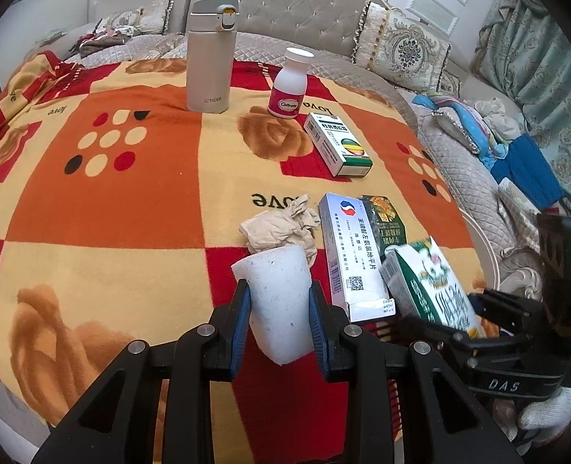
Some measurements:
Input: Give me the range from the camera to the spot at pixel 236,153. In millimeters, please. Format: JSON
Output: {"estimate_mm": 256}
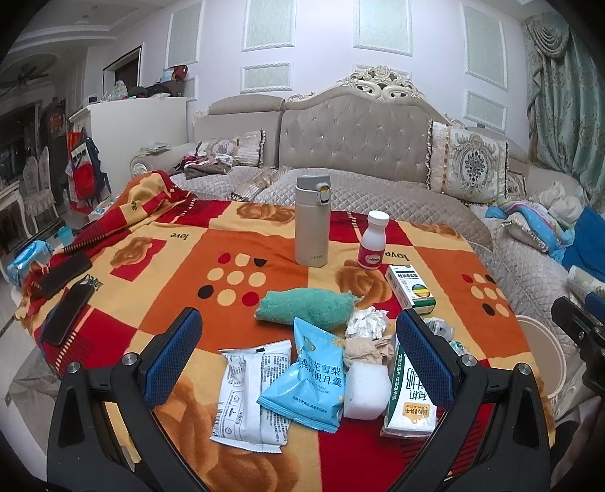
Input: Give me the range from the camera to the spot at pixel 210,131. In millimeters, please. Format: JSON
Output: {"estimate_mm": 1784}
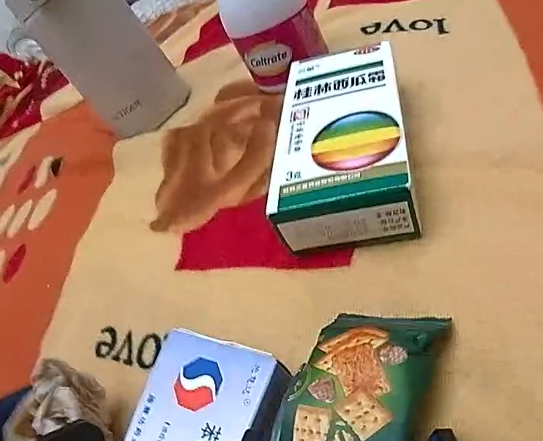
Input: Give me the range from the camera to the spot at pixel 349,289. In millimeters, please. Format: JSON
Output: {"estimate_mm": 156}
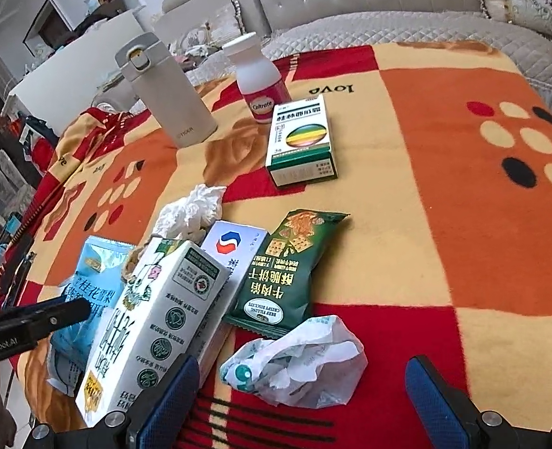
Input: Give me the range from the camera to the spot at pixel 334,338. In millimeters, please. Format: JSON
Output: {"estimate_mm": 104}
